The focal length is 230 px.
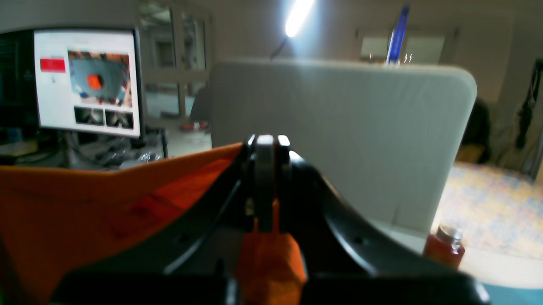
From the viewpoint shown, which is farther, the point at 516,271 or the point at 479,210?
the point at 479,210

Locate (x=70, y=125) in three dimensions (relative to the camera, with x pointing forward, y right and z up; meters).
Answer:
(0.863, -0.757, 0.104)

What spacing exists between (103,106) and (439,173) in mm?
1095

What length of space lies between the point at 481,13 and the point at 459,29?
7.13 inches

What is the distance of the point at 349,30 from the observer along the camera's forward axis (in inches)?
85.18

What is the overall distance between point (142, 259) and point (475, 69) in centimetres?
272.4

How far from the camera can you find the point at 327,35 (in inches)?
87.39

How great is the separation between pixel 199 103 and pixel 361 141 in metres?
1.252

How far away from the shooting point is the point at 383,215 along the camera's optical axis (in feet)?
2.507

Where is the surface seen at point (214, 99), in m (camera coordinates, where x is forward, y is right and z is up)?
(0.801, -0.197, 0.185)

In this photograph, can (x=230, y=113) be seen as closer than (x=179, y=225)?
No

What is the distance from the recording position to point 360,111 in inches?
26.67

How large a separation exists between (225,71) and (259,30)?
1957 mm

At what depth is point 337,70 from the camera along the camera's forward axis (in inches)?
25.99

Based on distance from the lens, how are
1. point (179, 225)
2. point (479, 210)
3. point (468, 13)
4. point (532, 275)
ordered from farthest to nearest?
point (468, 13) > point (479, 210) > point (532, 275) > point (179, 225)

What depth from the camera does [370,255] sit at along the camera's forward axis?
0.053 metres

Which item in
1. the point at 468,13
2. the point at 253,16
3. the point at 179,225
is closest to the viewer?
the point at 179,225

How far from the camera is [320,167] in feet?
2.532

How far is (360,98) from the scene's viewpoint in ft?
2.183

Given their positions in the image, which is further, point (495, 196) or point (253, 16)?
point (253, 16)

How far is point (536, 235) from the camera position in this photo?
745mm

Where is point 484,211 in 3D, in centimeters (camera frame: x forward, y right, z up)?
(85.9, 79.4, -21.8)

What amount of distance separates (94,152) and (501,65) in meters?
2.952
